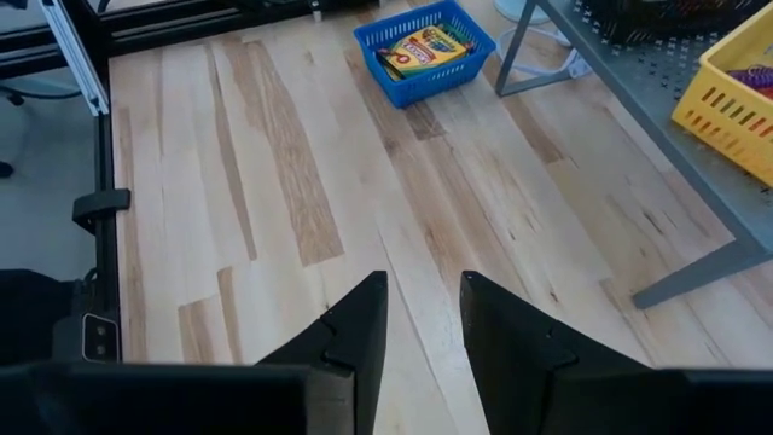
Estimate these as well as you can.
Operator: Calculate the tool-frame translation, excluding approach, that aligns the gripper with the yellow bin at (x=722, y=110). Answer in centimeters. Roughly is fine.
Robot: 23 centimeters to the right and 3 centimeters up
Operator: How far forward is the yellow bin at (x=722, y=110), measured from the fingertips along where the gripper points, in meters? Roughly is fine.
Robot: 0.19 meters
